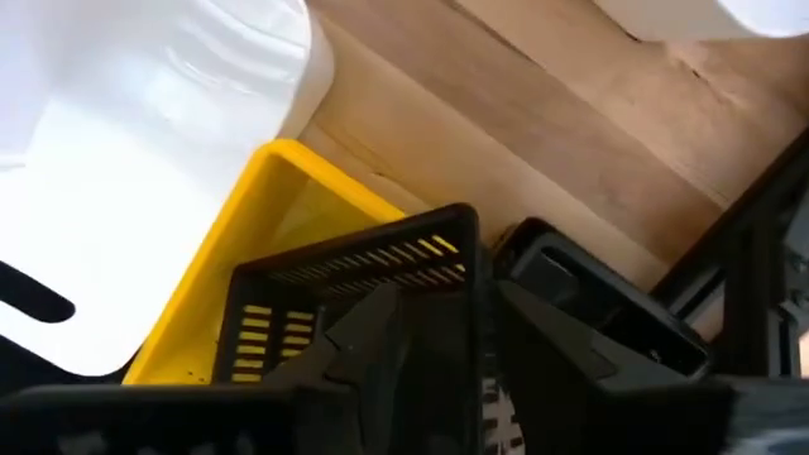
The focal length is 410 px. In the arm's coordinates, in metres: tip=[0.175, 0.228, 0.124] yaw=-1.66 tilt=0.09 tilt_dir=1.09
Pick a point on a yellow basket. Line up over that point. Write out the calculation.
Yellow basket: pixel (273, 201)
Spot straight below the gripper: (450, 186)
Offset right in the picture ~ -0.091 m
Offset up in the picture ~ -0.001 m
Picture right, in the arm's axes = (cos(yaw), sin(yaw)) = (cos(-1.66), sin(-1.66)) = (-0.089, -0.996)
Picture up, in the arm's axes = (-sin(yaw), cos(yaw)) = (0.996, -0.089)
Move = offset right * picture right + offset up * picture up = -0.091 * (-0.089, -0.996) + (-0.001) * (0.996, -0.089) = (0.007, 0.091) m
Target = tip + move = (0.175, 0.228) + (0.007, 0.091) = (0.182, 0.319) m
Distance to move = sqrt(0.007**2 + 0.091**2) = 0.091 m
Lined up before moving (within 0.02 m)? 0.091 >= 0.02, so no
